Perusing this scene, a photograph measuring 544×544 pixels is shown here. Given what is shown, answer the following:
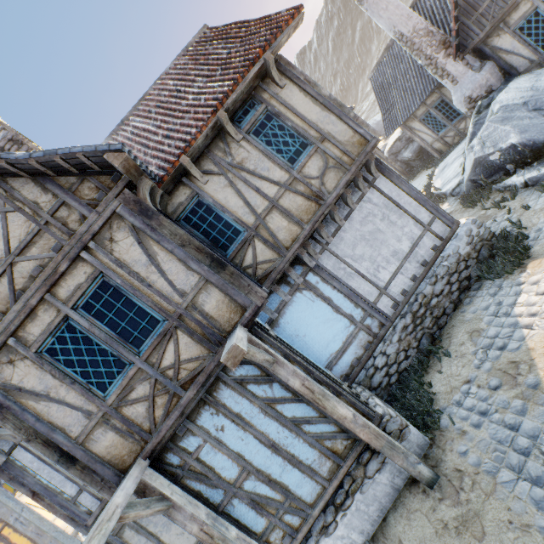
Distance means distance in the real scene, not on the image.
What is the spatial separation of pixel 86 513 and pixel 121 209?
6950mm

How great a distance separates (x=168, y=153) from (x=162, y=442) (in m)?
5.41

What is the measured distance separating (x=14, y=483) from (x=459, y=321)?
10.9m

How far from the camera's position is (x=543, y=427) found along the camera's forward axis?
3715mm

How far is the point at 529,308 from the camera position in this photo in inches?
197

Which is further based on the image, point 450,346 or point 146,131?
point 146,131

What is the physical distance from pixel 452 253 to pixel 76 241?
794 centimetres

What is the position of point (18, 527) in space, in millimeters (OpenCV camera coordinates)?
(-5739, 5777, 6152)

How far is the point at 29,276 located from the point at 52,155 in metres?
1.95

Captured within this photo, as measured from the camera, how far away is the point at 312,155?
20.0 ft

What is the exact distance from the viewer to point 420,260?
22.3 feet

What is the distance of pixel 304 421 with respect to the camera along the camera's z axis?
15.7 ft

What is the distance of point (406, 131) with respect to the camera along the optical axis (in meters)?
15.2

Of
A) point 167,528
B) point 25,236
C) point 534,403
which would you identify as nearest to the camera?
point 534,403

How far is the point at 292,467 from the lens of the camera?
4.77m

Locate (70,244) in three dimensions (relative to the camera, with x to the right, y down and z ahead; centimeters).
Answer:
(-327, -45, 442)

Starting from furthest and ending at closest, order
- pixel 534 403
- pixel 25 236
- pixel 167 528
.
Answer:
pixel 167 528, pixel 25 236, pixel 534 403

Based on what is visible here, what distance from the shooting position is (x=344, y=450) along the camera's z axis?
4.86 metres

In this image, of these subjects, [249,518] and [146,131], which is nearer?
[249,518]

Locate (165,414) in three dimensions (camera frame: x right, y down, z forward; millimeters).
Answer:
(-1736, 2317, 4426)

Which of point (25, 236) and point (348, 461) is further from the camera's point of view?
point (348, 461)

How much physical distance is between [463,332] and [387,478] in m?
3.36

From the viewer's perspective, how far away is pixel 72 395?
4332 mm
